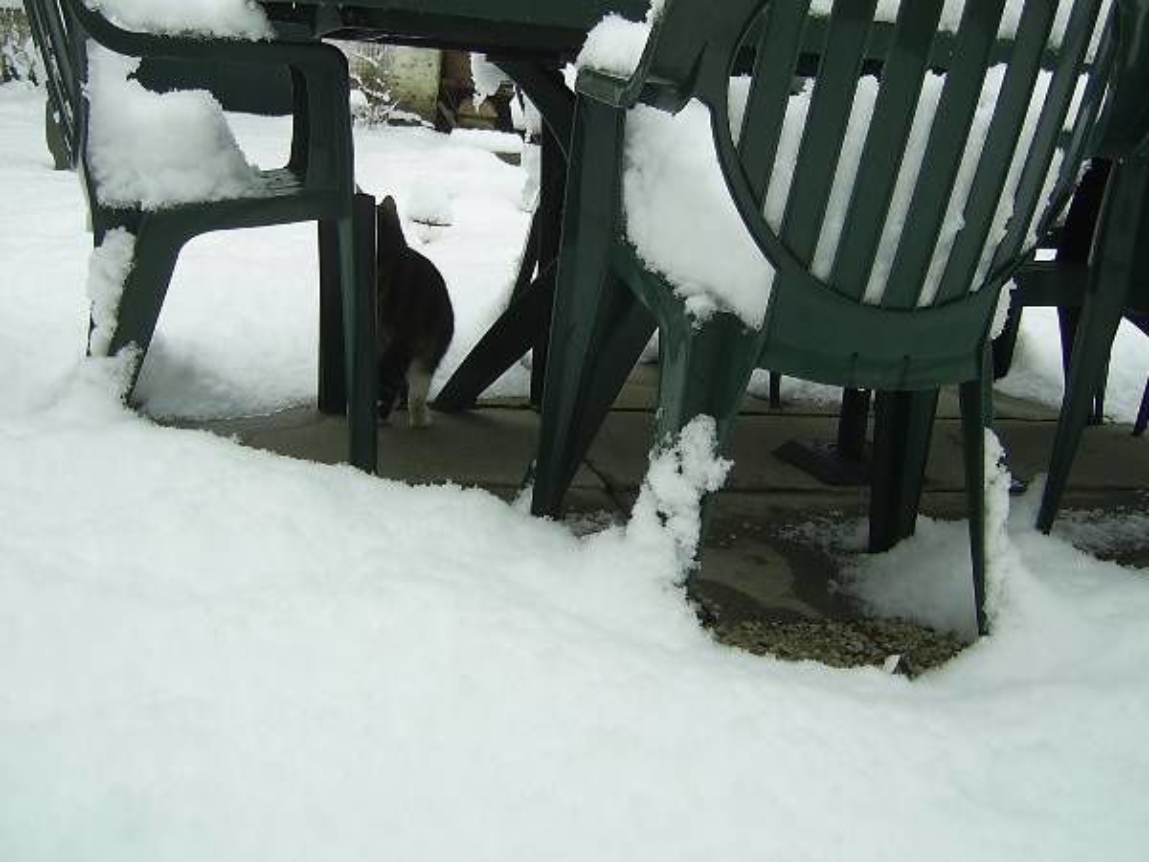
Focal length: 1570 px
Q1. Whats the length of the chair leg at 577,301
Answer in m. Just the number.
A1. 0.6

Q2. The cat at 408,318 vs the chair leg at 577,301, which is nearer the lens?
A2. chair leg

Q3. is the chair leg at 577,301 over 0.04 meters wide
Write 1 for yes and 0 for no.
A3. 1

